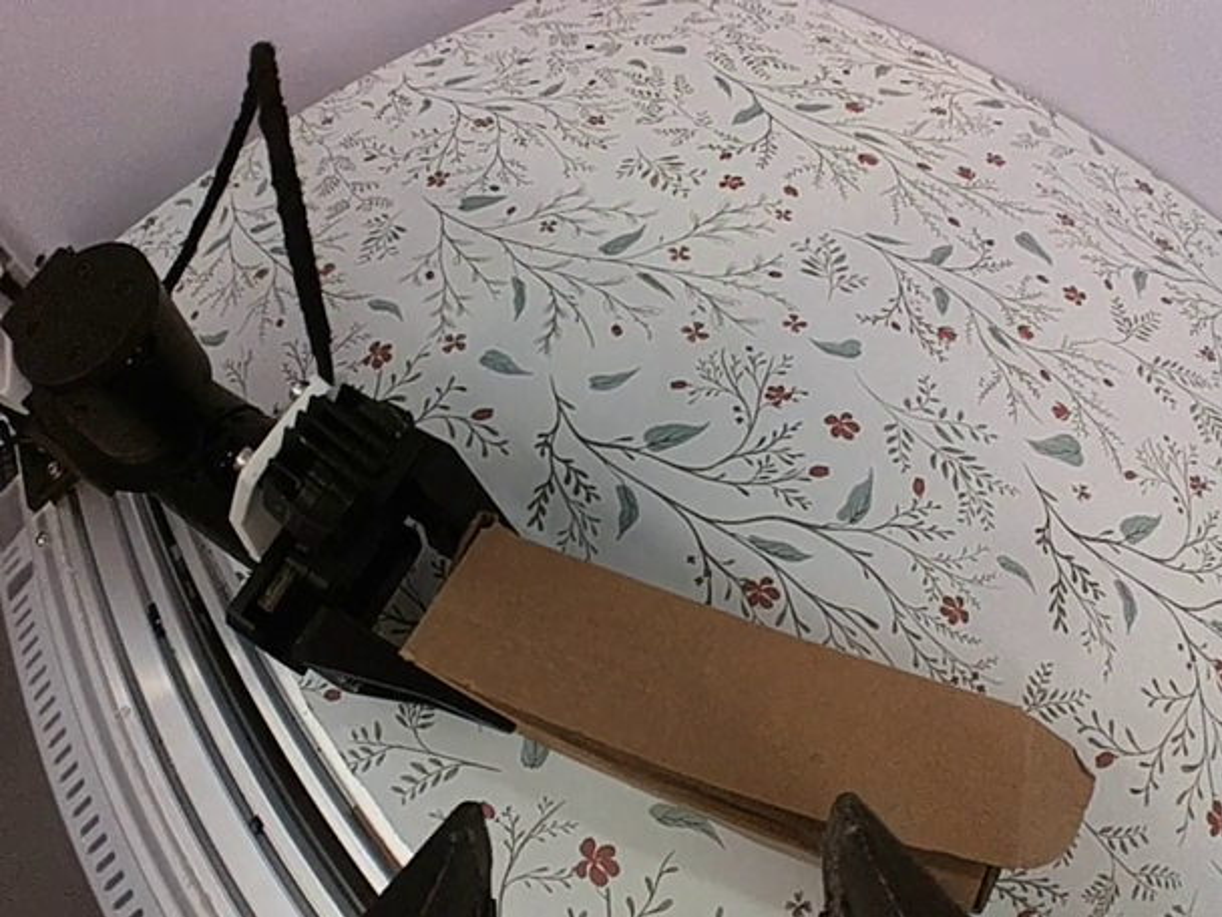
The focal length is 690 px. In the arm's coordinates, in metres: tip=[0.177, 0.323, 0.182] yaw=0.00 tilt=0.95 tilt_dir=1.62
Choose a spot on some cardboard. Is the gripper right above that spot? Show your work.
Cardboard: pixel (744, 722)
Spot straight below the gripper: (687, 832)
Gap right in the image: about 0.019 m
Gap up in the image: about 0.028 m
Image right, in the arm's axes = (cos(yaw), sin(yaw)) = (cos(0.00), sin(0.00)) = (1.000, 0.000)
Image up, in the arm's axes = (-sin(yaw), cos(yaw)) = (0.000, 1.000)
Move = gap right * image right + gap up * image up = 0.019 * (1.000, 0.000) + 0.028 * (0.000, 1.000) = (0.019, 0.028) m
Goal = tip + move = (0.177, 0.323) + (0.019, 0.028) = (0.196, 0.351) m
Length of the move = sqrt(0.019^2 + 0.028^2) = 0.034 m
Lined up (within 0.02 m)? 0.034 >= 0.02, so no
